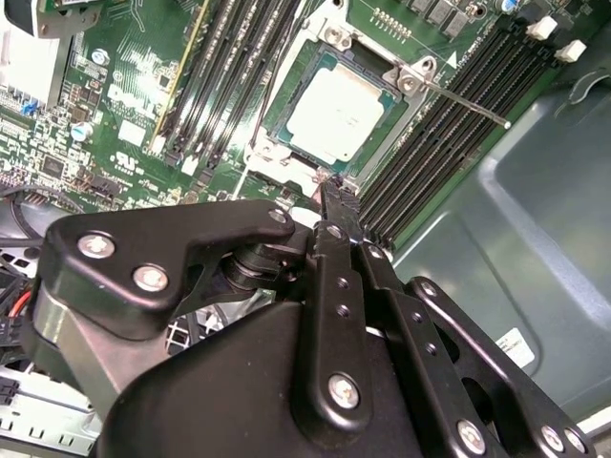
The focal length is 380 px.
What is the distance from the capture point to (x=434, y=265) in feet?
0.74

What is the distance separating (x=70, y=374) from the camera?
7.4 centimetres

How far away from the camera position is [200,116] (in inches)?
8.18

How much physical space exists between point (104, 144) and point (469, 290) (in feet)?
0.72

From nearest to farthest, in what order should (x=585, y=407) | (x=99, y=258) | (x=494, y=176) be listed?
(x=99, y=258), (x=585, y=407), (x=494, y=176)

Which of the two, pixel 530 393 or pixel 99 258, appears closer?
pixel 99 258

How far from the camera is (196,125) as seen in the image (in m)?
0.21

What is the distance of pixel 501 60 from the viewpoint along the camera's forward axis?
0.632ft

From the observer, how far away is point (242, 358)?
2.67 inches

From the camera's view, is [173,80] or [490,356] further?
[173,80]

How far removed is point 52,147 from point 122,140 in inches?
1.72

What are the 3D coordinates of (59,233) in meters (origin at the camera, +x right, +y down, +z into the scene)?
(-0.044, 0.001, 0.068)

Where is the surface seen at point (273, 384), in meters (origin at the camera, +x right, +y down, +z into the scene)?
(-0.005, 0.028, 0.066)

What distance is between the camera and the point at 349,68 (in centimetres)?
19.2

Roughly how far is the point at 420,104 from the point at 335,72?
5.1 cm

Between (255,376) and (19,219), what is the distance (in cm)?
25.3

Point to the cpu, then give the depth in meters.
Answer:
[343, 114], 0.202 meters

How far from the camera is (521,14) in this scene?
0.550ft
